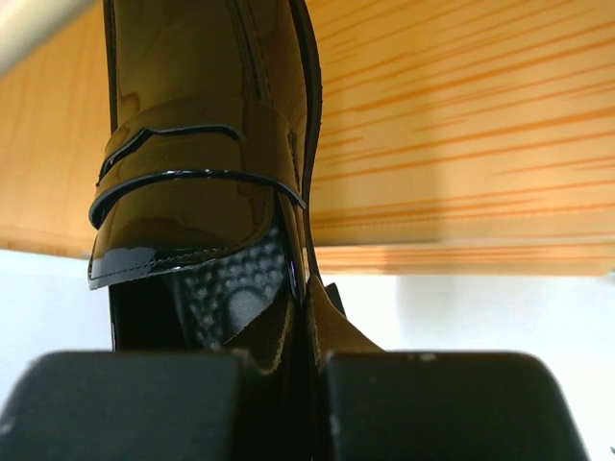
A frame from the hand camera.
**Question:** Find the distance between the spot at (150, 410) and the camera.
A. 1.5 cm
B. 6.6 cm
C. 3.1 cm
D. 0.7 cm
**Answer:** C

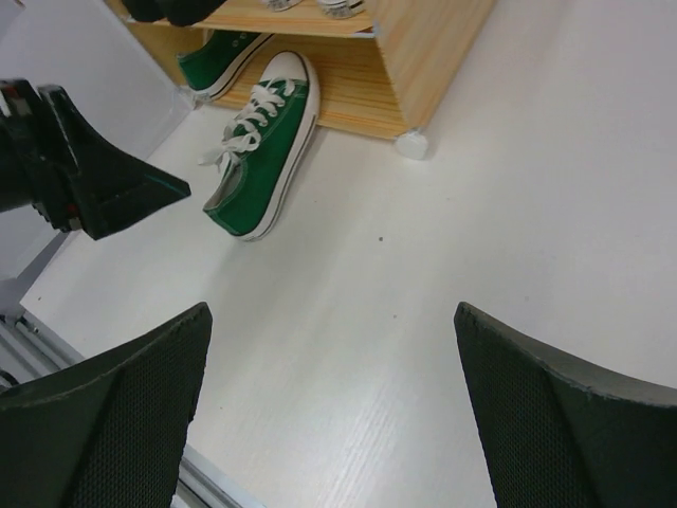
**Question:** Find the distance between the spot at (394, 246) and the camera.
A. 43.2 cm
B. 68.6 cm
**Answer:** A

